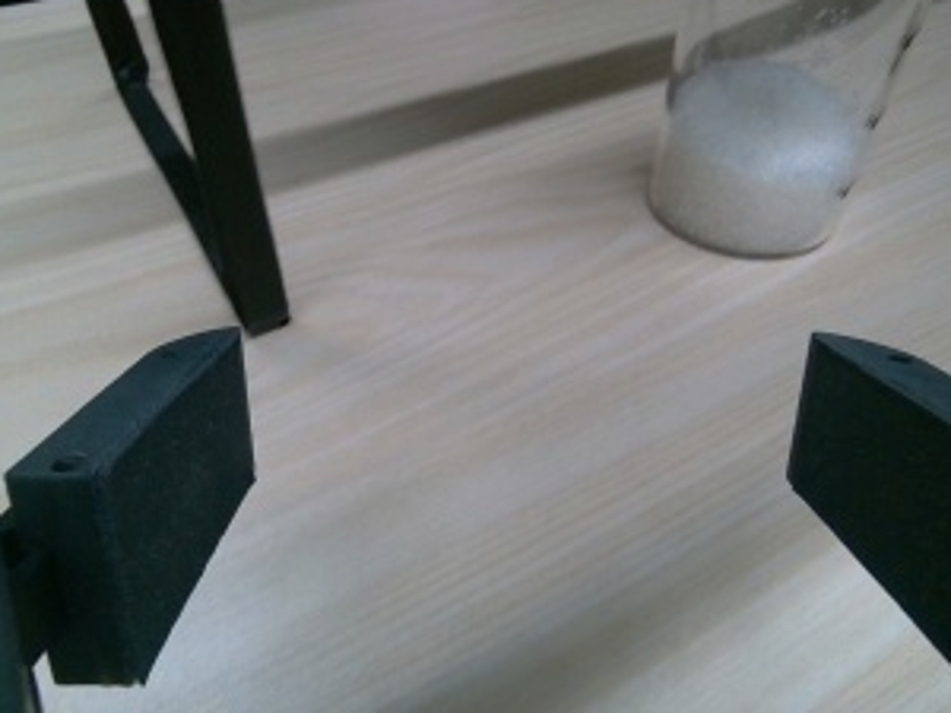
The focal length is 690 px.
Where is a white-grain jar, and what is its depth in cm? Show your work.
Position in the image: (781, 128)
Edge pixels: (667, 83), (884, 110)
Span in the image = √((884 − 667)² + (110 − 83)²) = 219 px
Real span ≈ 6.4 cm
Depth = focal length × real span ÷ span in the image = 690 × 6.4 ÷ 219 = 20.2 cm
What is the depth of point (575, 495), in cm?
16.0
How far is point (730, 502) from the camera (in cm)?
15.8
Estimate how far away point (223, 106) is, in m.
0.150
